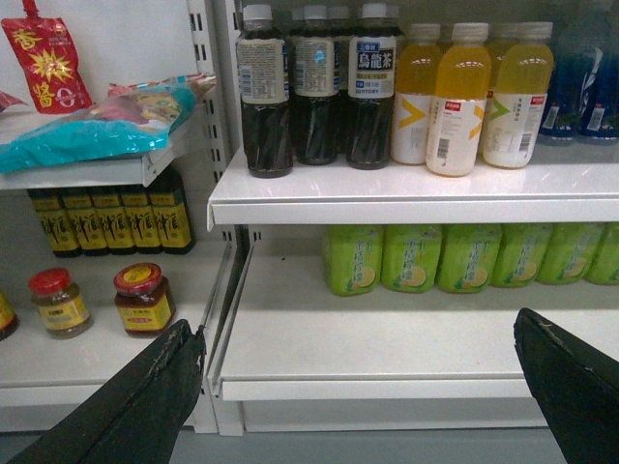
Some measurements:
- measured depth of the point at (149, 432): 3 in.
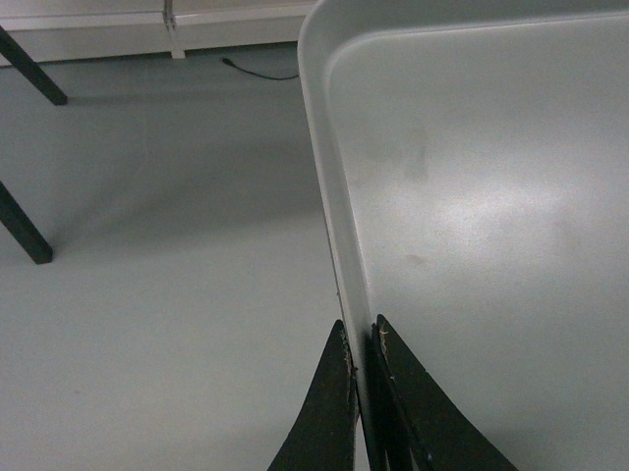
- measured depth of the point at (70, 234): 40 in.
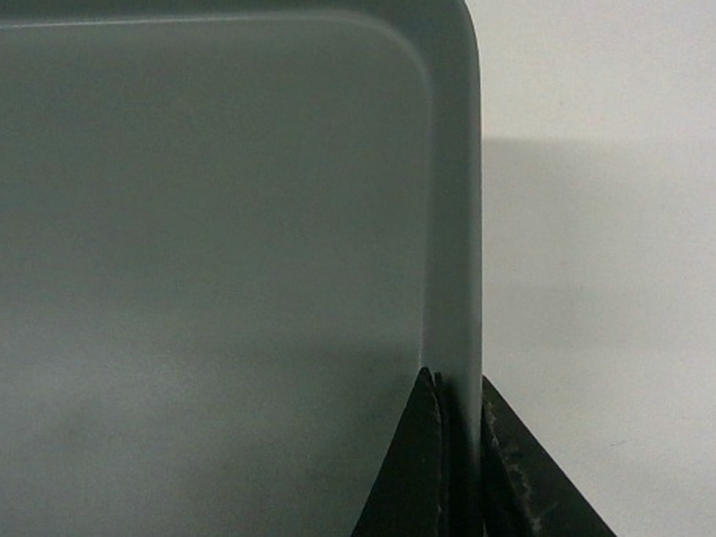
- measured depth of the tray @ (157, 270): 5 in.
